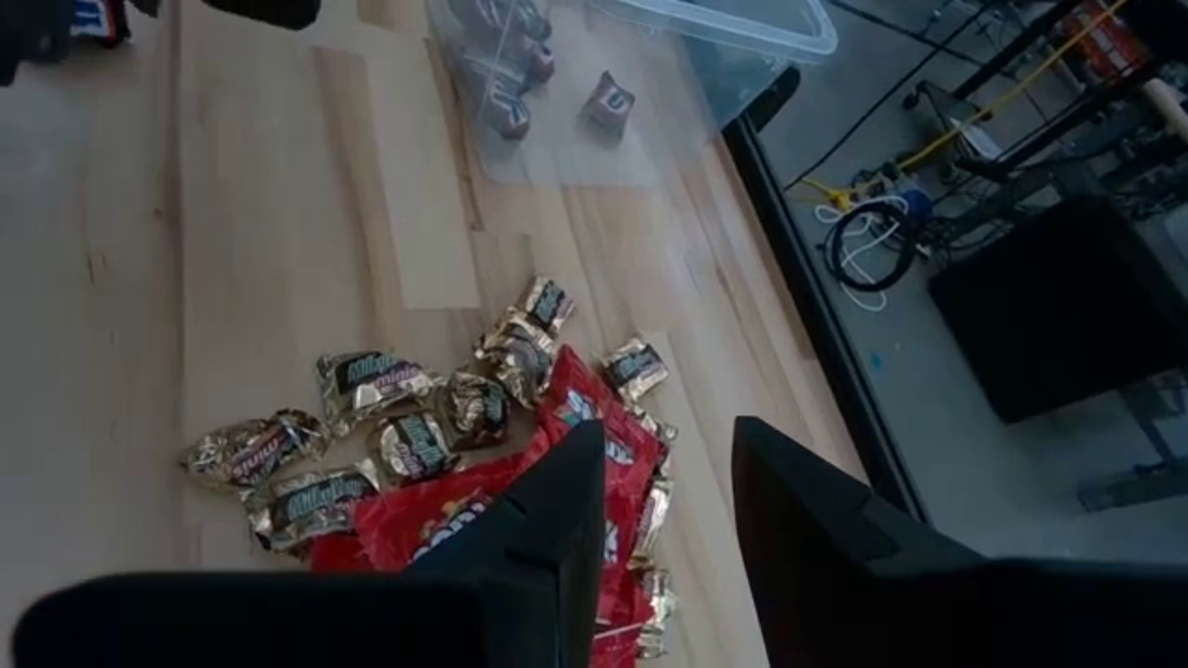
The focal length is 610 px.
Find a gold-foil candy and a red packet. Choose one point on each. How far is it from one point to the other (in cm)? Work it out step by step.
Gold-foil candy: pixel (368, 381), depth ≈ 26.2 cm
Red packet: pixel (411, 518), depth ≈ 23.3 cm
Offset in the image plane ≈ 5.8 cm
Depth offset = 26.2 − 23.3 = 2.9 cm
Straight-line distance = √(offset in the image plane² + depth offset²) = √(5.8² + 2.9²) = 6.5 cm
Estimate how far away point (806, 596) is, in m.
0.073
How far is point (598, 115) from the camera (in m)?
0.341
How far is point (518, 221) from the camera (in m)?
0.366
